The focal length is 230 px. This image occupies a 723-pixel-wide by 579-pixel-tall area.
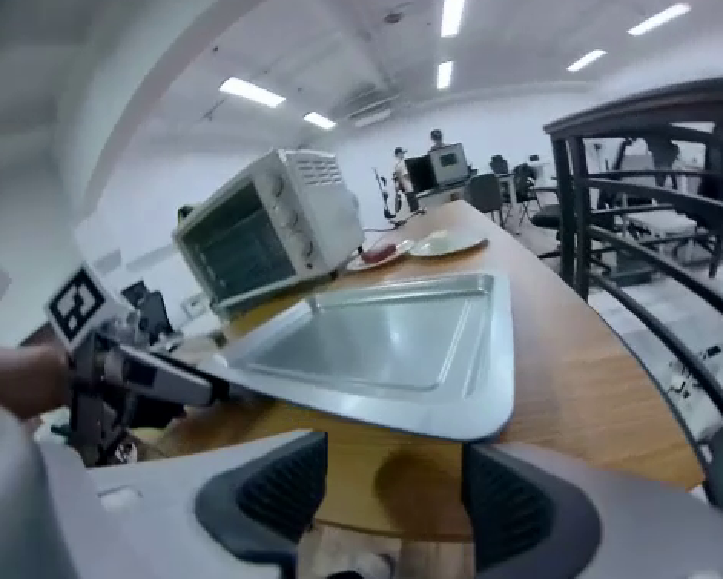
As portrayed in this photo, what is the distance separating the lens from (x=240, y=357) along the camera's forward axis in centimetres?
27.4

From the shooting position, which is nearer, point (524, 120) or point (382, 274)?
point (382, 274)

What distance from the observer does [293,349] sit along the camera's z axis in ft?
0.886

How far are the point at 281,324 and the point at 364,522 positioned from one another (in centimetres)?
28.7

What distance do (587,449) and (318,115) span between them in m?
5.629

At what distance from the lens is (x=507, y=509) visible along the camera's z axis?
41mm

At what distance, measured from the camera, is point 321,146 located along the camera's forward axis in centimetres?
560.6

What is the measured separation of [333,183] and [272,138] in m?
5.346

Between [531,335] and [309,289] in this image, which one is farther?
[309,289]

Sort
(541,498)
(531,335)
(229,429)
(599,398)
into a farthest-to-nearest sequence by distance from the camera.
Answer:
(229,429), (531,335), (599,398), (541,498)

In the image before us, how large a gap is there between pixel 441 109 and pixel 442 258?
20.235 feet

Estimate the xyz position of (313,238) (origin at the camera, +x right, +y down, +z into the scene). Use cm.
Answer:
(-9.0, -9.6, 44.1)

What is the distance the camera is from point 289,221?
428mm

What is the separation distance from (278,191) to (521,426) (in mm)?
471

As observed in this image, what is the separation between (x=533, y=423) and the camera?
0.302ft

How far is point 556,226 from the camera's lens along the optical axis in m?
1.278

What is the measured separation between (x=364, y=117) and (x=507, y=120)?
3305 millimetres

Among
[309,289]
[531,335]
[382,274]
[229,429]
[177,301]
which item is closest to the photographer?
[531,335]

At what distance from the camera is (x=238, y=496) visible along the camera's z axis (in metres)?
0.042

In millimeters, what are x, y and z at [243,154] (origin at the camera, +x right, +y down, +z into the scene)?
(-2201, -2514, 3908)

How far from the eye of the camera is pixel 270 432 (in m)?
0.164

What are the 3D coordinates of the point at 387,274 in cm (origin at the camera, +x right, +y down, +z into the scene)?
(4.5, -2.7, 40.7)
